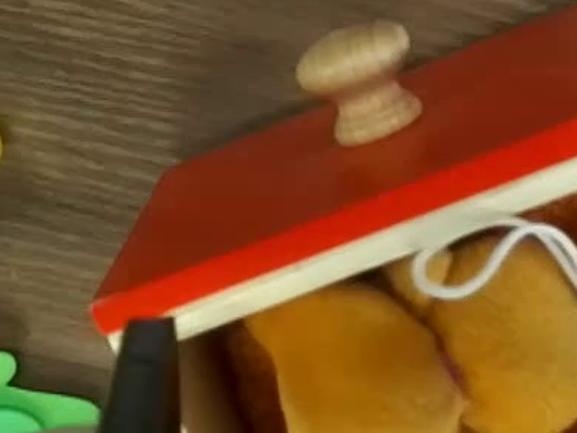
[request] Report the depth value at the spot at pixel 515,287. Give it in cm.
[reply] 19.5 cm, roughly.
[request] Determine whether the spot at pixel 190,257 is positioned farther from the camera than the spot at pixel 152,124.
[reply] No
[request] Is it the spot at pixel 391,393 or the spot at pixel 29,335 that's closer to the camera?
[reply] Should be the spot at pixel 391,393.
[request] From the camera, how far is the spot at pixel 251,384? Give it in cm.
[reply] Looks like 23.4 cm.
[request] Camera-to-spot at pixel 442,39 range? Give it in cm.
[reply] 27.4 cm, roughly.
